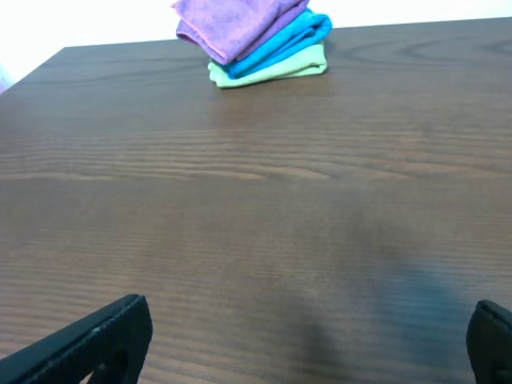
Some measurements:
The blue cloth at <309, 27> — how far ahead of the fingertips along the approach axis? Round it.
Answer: 17 in
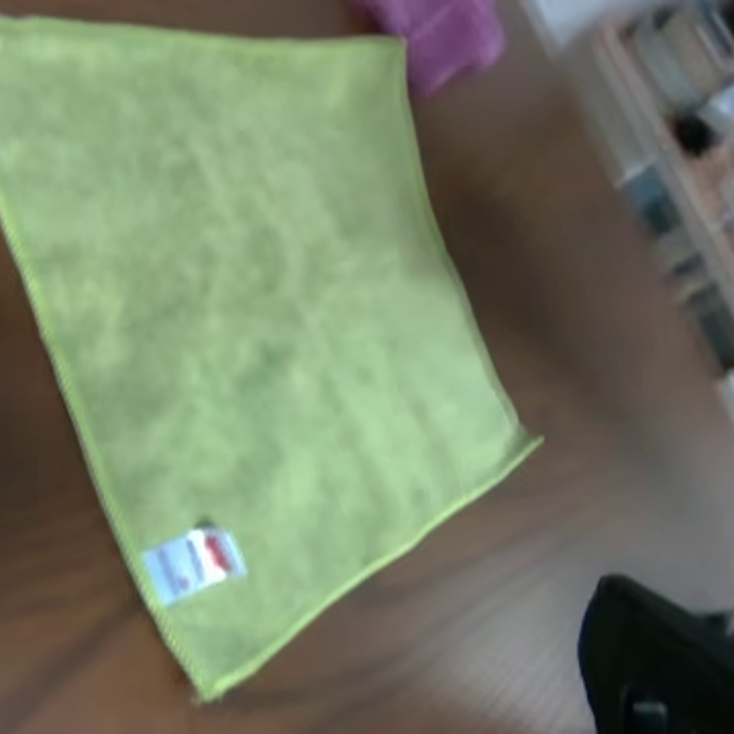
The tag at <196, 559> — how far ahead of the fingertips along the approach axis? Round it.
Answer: 5 in
